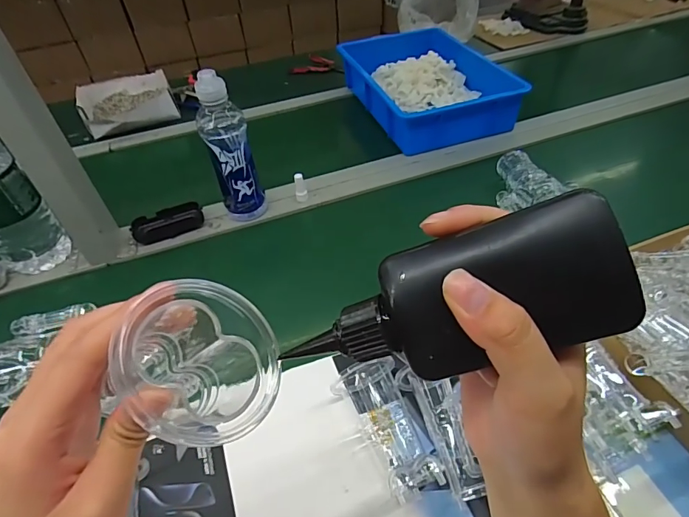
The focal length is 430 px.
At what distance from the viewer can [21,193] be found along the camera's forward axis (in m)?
0.61

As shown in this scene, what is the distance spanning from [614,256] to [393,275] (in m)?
0.08

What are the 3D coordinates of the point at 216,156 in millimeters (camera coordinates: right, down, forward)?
(-190, -151, 651)

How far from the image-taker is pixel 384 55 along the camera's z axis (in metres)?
1.05

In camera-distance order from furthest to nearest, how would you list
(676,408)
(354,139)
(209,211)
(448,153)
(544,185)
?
(354,139) > (448,153) > (209,211) > (544,185) > (676,408)

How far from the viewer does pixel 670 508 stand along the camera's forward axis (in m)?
0.38

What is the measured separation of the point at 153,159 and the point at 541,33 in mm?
1157

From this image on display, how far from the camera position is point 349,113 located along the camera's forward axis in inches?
42.99

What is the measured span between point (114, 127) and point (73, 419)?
0.96 meters

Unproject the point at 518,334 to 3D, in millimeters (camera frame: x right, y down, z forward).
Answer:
(61, 26, 148)

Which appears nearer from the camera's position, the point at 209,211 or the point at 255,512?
the point at 255,512

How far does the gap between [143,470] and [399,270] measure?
1.286 feet

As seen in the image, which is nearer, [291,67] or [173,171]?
[173,171]

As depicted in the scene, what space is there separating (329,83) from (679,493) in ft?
3.45

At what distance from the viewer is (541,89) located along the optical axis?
4.684ft

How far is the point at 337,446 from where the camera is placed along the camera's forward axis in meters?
0.44

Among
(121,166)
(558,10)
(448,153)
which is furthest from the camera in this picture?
(558,10)

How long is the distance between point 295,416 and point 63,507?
301 millimetres

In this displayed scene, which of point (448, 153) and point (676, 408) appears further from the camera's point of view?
point (448, 153)

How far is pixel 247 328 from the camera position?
0.679 feet

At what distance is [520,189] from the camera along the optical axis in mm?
672

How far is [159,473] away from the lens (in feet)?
1.44

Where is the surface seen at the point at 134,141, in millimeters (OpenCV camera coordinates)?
(-459, -257, 967)
